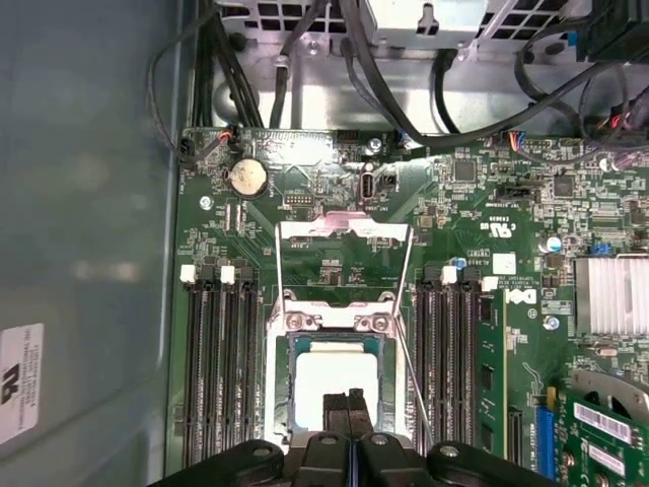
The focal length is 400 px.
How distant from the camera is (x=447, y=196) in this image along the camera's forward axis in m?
0.229

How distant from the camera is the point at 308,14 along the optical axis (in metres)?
0.222

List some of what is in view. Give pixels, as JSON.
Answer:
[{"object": "cpu cover", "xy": [345, 225]}]

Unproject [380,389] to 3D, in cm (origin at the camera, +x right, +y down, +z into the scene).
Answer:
(3.1, 7.6, 21.5)

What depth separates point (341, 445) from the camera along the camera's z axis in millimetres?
104

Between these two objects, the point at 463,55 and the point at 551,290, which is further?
the point at 463,55

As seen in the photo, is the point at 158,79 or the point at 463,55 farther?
the point at 463,55

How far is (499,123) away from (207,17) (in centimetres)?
17.1

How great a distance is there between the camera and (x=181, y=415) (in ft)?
0.702

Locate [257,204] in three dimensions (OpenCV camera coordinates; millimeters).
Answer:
(-37, -24, 227)

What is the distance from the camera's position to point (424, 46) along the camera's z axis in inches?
6.36

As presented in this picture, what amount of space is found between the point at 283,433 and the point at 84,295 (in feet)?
0.415

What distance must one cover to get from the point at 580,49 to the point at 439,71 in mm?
75

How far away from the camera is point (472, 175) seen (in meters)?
0.231

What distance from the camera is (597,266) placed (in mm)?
220

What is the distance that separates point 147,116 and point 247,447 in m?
0.157

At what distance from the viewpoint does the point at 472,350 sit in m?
0.217

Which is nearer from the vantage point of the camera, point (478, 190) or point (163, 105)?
point (163, 105)
